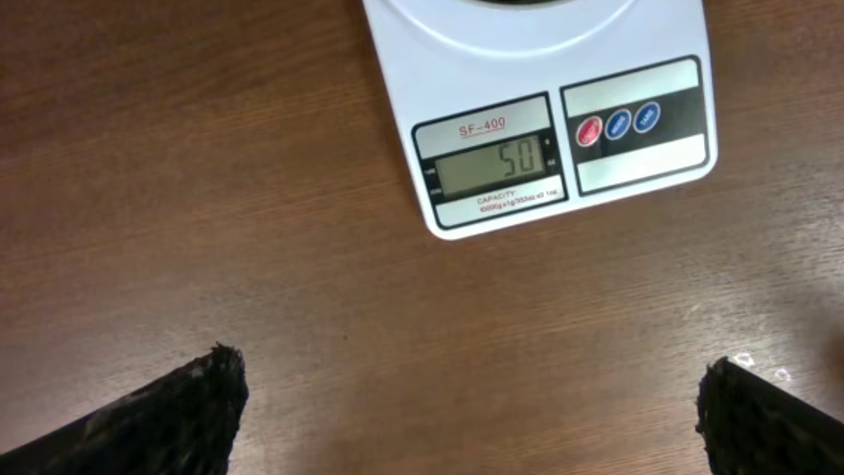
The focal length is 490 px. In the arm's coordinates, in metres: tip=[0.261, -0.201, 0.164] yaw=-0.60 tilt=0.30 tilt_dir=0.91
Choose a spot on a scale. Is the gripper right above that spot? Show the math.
Scale: at (551, 92)
Going straight down, the gripper lands at: (473, 229)
Error right in the image ≈ 0.037 m
Error up in the image ≈ 0.069 m
Image right, in the arm's axes = (cos(yaw), sin(yaw)) = (cos(-0.60), sin(-0.60)) = (0.825, -0.565)
Image up, in the arm's axes = (-sin(yaw), cos(yaw)) = (0.565, 0.825)
Move = error right * image right + error up * image up = 0.037 * (0.825, -0.565) + 0.069 * (0.565, 0.825) = (0.070, 0.036) m
Goal = tip + move = (0.261, -0.201) + (0.070, 0.036) = (0.331, -0.165) m
Length of the move = sqrt(0.070^2 + 0.036^2) = 0.079 m
Lined up (within 0.02 m)? 0.079 >= 0.02, so no
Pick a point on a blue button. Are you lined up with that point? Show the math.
Blue button: at (649, 113)
Going straight down, the gripper lands at: (473, 229)
Error right in the image ≈ 0.086 m
Error up in the image ≈ 0.060 m
Image right, in the arm's axes = (cos(yaw), sin(yaw)) = (cos(-0.60), sin(-0.60)) = (0.825, -0.565)
Image up, in the arm's axes = (-sin(yaw), cos(yaw)) = (0.565, 0.825)
Move = error right * image right + error up * image up = 0.086 * (0.825, -0.565) + 0.060 * (0.565, 0.825) = (0.105, 0.001) m
Goal = tip + move = (0.261, -0.201) + (0.105, 0.001) = (0.366, -0.200) m
Length of the move = sqrt(0.105^2 + 0.001^2) = 0.105 m
Lined up (within 0.02 m)? 0.105 >= 0.02, so no
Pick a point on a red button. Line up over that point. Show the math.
Red button: at (592, 127)
Going straight down, the gripper lands at: (473, 229)
Error right in the image ≈ 0.058 m
Error up in the image ≈ 0.053 m
Image right, in the arm's axes = (cos(yaw), sin(yaw)) = (cos(-0.60), sin(-0.60)) = (0.825, -0.565)
Image up, in the arm's axes = (-sin(yaw), cos(yaw)) = (0.565, 0.825)
Move = error right * image right + error up * image up = 0.058 * (0.825, -0.565) + 0.053 * (0.565, 0.825) = (0.078, 0.011) m
Goal = tip + move = (0.261, -0.201) + (0.078, 0.011) = (0.339, -0.190) m
Length of the move = sqrt(0.078^2 + 0.011^2) = 0.079 m
Lined up before the move (within 0.02 m)? 0.079 >= 0.02, so no
